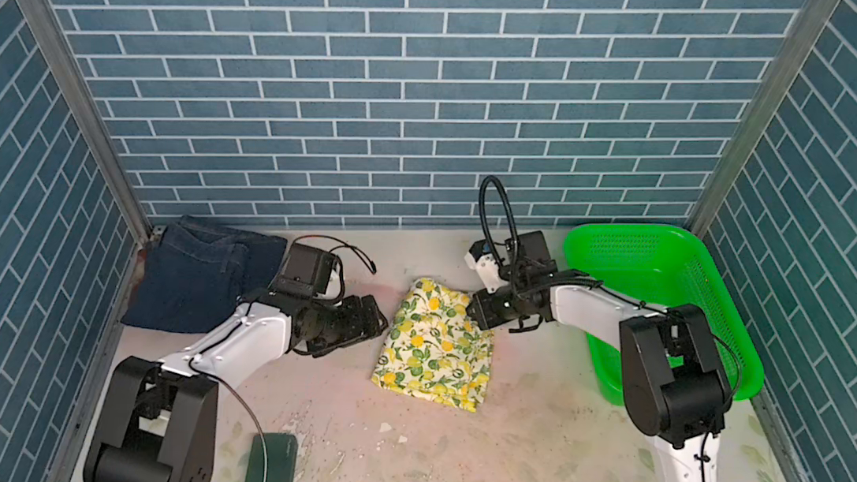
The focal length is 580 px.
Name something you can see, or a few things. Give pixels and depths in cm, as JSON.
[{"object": "dark blue denim skirt", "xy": [191, 270], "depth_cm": 108.7}, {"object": "red plaid skirt", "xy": [143, 255], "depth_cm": 112.3}]
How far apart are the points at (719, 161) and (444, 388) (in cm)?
71.9
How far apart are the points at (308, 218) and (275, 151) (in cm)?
18.8
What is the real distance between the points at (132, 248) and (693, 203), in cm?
121.3
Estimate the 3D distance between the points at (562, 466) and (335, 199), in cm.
68.3
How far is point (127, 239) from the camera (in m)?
1.240
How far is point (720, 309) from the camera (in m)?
1.005
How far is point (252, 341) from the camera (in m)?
0.617
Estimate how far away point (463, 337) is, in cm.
105.0
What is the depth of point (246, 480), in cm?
86.9
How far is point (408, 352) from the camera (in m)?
1.017
